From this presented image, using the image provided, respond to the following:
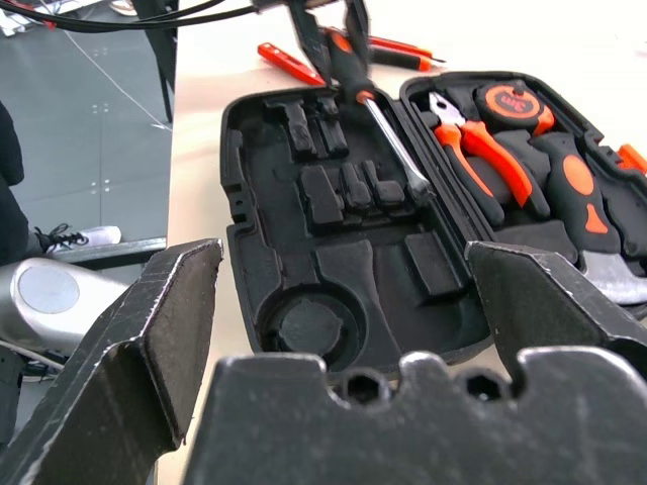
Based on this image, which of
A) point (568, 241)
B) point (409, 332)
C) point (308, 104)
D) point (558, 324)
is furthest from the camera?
point (308, 104)

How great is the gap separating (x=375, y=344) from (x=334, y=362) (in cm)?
2.3

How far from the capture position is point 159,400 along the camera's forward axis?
0.06 metres

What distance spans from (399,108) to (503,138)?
0.274 feet

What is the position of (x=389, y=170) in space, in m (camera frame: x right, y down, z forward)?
(0.052, -0.052, 0.294)

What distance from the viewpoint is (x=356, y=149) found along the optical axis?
31.6 cm

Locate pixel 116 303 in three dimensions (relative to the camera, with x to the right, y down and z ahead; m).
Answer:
(-0.033, 0.010, 0.064)

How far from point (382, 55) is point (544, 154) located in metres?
0.20

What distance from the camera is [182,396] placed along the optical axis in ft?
0.23

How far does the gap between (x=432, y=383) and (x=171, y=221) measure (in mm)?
262

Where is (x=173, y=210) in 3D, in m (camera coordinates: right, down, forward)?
(-0.105, -0.022, 0.287)

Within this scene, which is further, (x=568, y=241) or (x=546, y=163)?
(x=546, y=163)

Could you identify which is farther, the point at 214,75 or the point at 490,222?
the point at 214,75

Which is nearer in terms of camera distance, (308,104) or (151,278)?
(151,278)

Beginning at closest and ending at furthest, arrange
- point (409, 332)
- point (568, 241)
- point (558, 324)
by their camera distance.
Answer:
point (558, 324)
point (409, 332)
point (568, 241)

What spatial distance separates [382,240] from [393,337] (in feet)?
0.24

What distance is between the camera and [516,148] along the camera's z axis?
29.9 cm

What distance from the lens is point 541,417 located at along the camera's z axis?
1.69 inches

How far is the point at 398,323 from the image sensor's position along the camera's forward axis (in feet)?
0.73

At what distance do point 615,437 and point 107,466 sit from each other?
0.06m

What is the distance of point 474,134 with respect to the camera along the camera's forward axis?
11.97 inches

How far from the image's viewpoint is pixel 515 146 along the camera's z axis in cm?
30.0

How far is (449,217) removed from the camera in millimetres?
255
